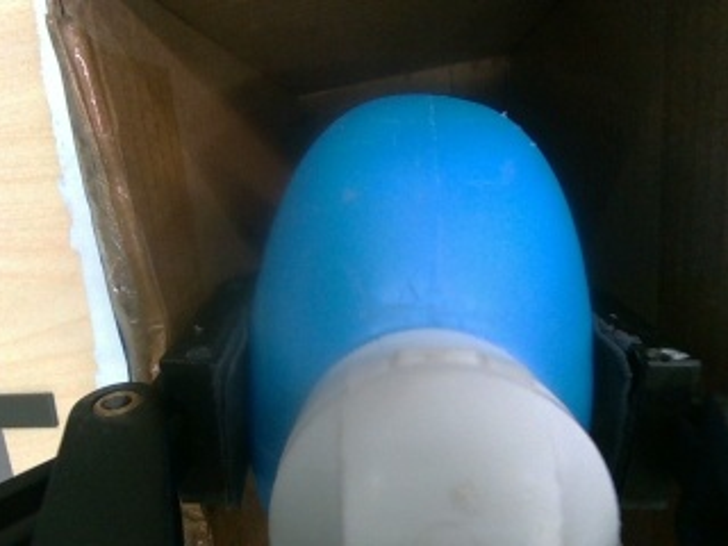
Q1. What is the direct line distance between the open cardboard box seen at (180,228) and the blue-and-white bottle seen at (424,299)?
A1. 5.0 cm.

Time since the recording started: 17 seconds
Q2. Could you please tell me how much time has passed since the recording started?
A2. It has been 17 seconds since the recording started.

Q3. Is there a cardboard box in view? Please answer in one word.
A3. Yes

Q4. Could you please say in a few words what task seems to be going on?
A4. Placing or picking a bottle in a box

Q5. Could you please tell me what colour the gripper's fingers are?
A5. The gripper's fingers are black.

